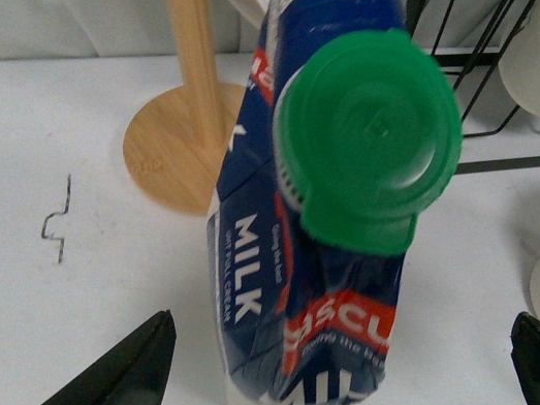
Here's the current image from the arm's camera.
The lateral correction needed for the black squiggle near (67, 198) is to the left.
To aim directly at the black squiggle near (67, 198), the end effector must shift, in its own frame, down.
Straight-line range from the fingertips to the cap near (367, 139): 2.1 inches.
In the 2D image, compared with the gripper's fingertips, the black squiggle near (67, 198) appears higher.
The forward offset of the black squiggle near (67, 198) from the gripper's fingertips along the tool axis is 7.2 inches.
